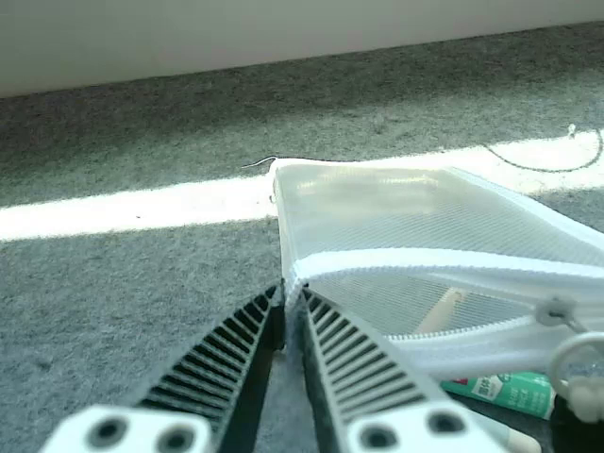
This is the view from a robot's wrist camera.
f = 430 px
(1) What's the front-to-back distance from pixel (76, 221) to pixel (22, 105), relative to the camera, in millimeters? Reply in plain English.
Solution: Just about 119 millimeters.
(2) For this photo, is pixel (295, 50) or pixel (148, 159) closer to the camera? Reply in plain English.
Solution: The closer one is pixel (148, 159).
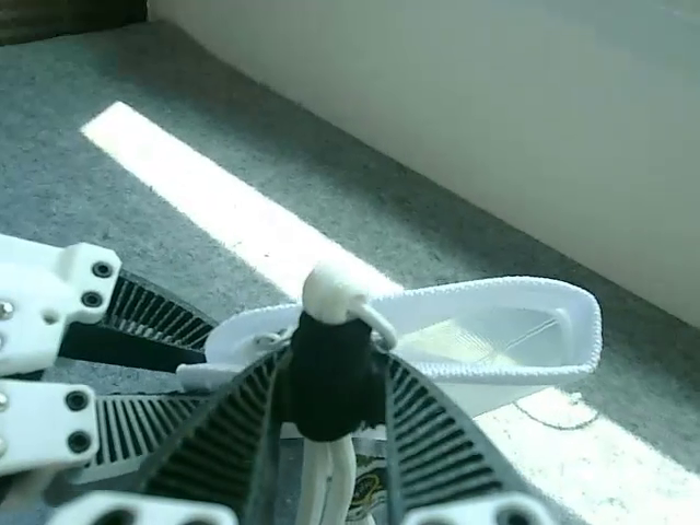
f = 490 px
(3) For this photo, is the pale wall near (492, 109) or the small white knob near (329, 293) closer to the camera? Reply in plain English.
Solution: The closer one is the small white knob.
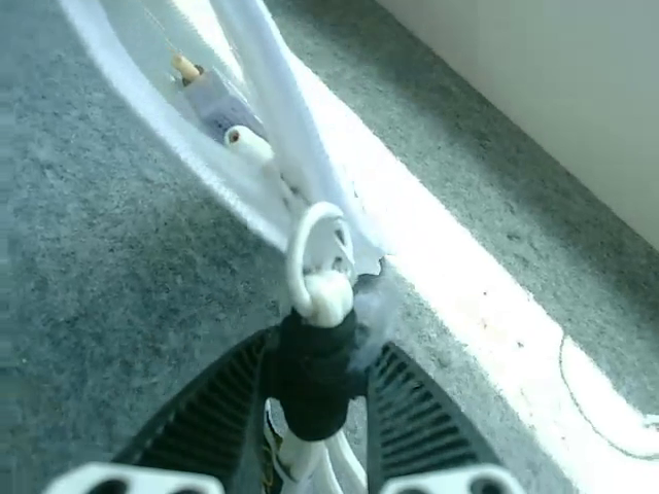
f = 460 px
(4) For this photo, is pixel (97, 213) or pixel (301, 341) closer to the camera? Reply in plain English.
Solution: The closer one is pixel (301, 341).
